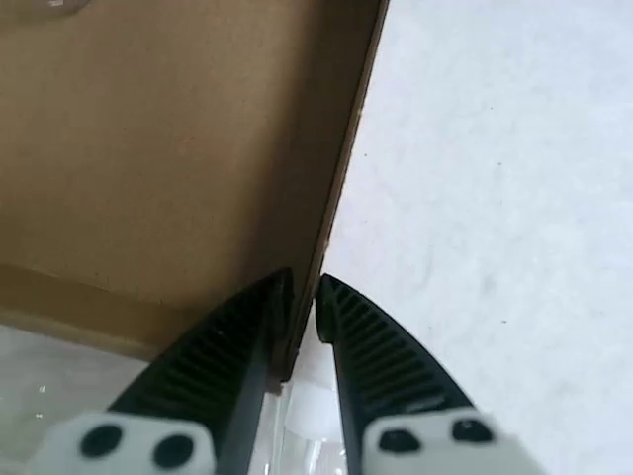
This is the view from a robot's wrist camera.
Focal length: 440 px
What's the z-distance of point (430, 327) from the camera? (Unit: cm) Approximately 17.8 centimeters.
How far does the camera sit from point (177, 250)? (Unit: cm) Approximately 17.0 centimeters.
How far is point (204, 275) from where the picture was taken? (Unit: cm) Approximately 16.9 centimeters.
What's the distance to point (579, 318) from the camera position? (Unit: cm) Approximately 18.0 centimeters.
